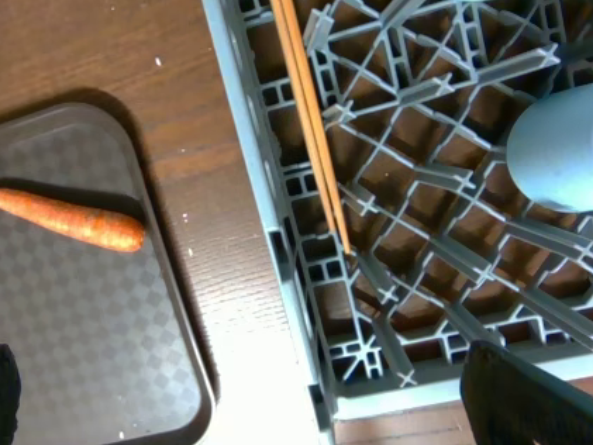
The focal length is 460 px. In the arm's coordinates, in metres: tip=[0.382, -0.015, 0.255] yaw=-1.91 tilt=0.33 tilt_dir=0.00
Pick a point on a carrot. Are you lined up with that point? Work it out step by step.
Carrot: at (103, 228)
Spot straight below the gripper: (263, 242)
Gap right in the picture ≈ -0.125 m
Gap up in the picture ≈ -0.007 m, ignoring height (the point only appears above the landing spot because of the viewpoint)
Picture right, in the arm's axes = (cos(yaw), sin(yaw)) = (cos(-1.91), sin(-1.91)) = (-0.333, -0.943)
Picture up, in the arm's axes = (-sin(yaw), cos(yaw)) = (0.943, -0.333)
Move = gap right × picture right + gap up × picture up = -0.125 × (-0.333, -0.943) + (-0.007) × (0.943, -0.333) = (0.035, 0.120) m
Target = tip + move = (0.382, -0.015) + (0.035, 0.120) = (0.417, 0.105) m
Length of the move = √(0.035² + 0.120²) = 0.125 m
Lined up (within 0.02 m)? 0.125 ≥ 0.02, so no
